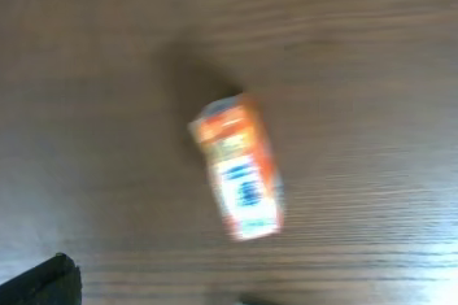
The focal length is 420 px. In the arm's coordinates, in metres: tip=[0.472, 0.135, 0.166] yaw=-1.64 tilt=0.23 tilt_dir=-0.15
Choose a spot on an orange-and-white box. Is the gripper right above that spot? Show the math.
Orange-and-white box: pixel (227, 129)
Going straight down, the gripper lands at: (276, 126)
Error right in the picture ≈ -0.025 m
Error up in the picture ≈ 0.008 m
Picture right, in the arm's axes = (cos(yaw), sin(yaw)) = (cos(-1.64), sin(-1.64)) = (-0.069, -0.998)
Picture up, in the arm's axes = (-sin(yaw), cos(yaw)) = (0.998, -0.069)
Move = error right * picture right + error up * picture up = -0.025 * (-0.069, -0.998) + 0.008 * (0.998, -0.069) = (0.010, 0.024) m
Goal = tip + move = (0.472, 0.135) + (0.010, 0.024) = (0.482, 0.159) m
Length of the move = sqrt(0.010^2 + 0.024^2) = 0.026 m
Lined up (within 0.02 m)? 0.026 >= 0.02, so no
